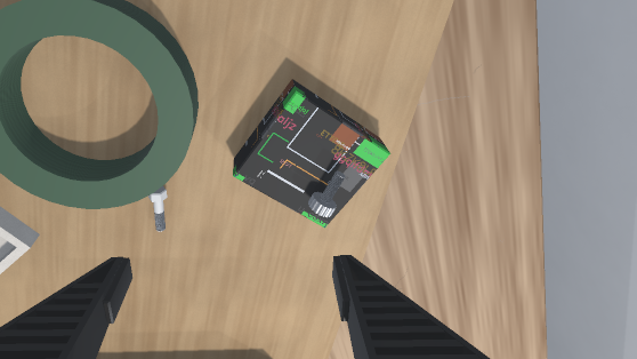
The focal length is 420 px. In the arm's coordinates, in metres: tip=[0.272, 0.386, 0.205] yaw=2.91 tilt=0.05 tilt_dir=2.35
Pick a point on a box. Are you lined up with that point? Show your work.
Box: at (307, 152)
Where the gripper would land: (239, 103)
Error right in the image: about 0.036 m
Error up in the image: about -0.020 m
Image right, in the arm's axes = (cos(yaw), sin(yaw)) = (cos(2.91), sin(2.91)) = (-0.973, 0.230)
Image up, in the arm's axes = (-sin(yaw), cos(yaw)) = (-0.230, -0.973)
Move = error right * image right + error up * image up = 0.036 * (-0.973, 0.230) + (-0.020) * (-0.230, -0.973) = (-0.030, 0.028) m
Goal = tip + move = (0.272, 0.386) + (-0.030, 0.028) = (0.242, 0.414) m
Distance to move = sqrt((-0.030)^2 + 0.028^2) = 0.041 m
Lined up (within 0.02 m)? 0.041 >= 0.02, so no
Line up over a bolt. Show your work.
Bolt: at (324, 198)
Where the gripper would land: (239, 103)
Error right in the image: about 0.044 m
Error up in the image: about -0.043 m
Image right, in the arm's axes = (cos(yaw), sin(yaw)) = (cos(2.91), sin(2.91)) = (-0.973, 0.230)
Image up, in the arm's axes = (-sin(yaw), cos(yaw)) = (-0.230, -0.973)
Move = error right * image right + error up * image up = 0.044 * (-0.973, 0.230) + (-0.043) * (-0.230, -0.973) = (-0.033, 0.052) m
Goal = tip + move = (0.272, 0.386) + (-0.033, 0.052) = (0.239, 0.438) m
Distance to move = sqrt((-0.033)^2 + 0.052^2) = 0.062 m
Already lined up (within 0.02 m)? 0.062 >= 0.02, so no
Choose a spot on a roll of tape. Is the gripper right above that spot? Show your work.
Roll of tape: at (18, 134)
Where the gripper would land: (239, 103)
Error right in the image: about -0.113 m
Error up in the image: about -0.009 m
Image right, in the arm's axes = (cos(yaw), sin(yaw)) = (cos(2.91), sin(2.91)) = (-0.973, 0.230)
Image up, in the arm's axes = (-sin(yaw), cos(yaw)) = (-0.230, -0.973)
Move = error right * image right + error up * image up = -0.113 * (-0.973, 0.230) + (-0.009) * (-0.230, -0.973) = (0.112, -0.017) m
Goal = tip + move = (0.272, 0.386) + (0.112, -0.017) = (0.384, 0.369) m
Distance to move = sqrt(0.112^2 + (-0.017)^2) = 0.113 m
Lined up (within 0.02 m)? 0.113 >= 0.02, so no
